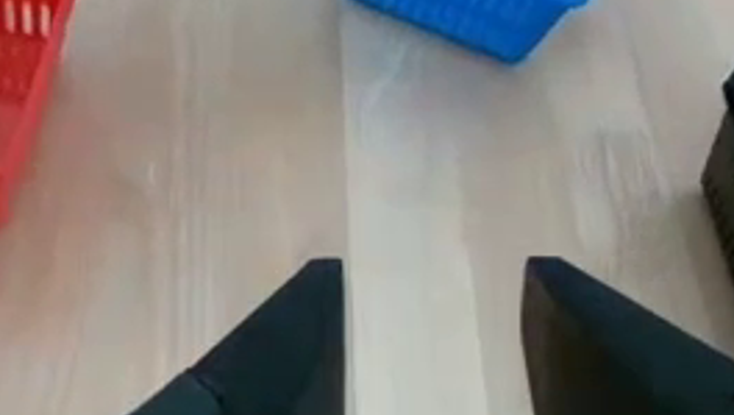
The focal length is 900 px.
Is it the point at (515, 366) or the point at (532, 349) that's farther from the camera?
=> the point at (515, 366)
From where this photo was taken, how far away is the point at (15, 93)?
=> 342 mm
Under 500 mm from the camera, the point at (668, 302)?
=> yes
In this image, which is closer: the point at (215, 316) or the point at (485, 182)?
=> the point at (215, 316)
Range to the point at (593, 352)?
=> 83 mm
